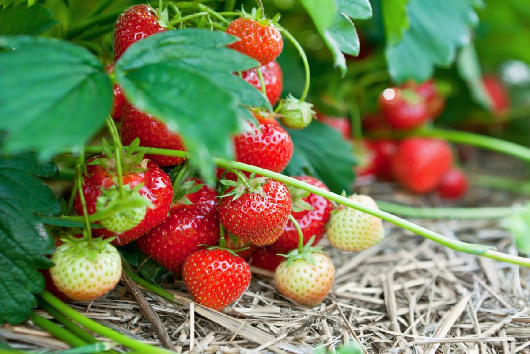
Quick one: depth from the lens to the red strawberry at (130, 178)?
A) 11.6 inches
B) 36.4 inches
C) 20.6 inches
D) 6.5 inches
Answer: A
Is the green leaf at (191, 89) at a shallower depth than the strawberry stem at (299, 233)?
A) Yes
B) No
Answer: A
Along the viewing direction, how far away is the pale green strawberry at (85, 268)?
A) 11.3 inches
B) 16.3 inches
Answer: A
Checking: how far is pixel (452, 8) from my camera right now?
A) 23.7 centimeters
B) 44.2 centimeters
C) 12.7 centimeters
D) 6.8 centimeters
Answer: B
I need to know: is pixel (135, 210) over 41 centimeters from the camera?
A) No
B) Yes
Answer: A
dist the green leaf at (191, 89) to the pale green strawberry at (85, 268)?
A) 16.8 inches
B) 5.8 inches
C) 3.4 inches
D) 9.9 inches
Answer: C
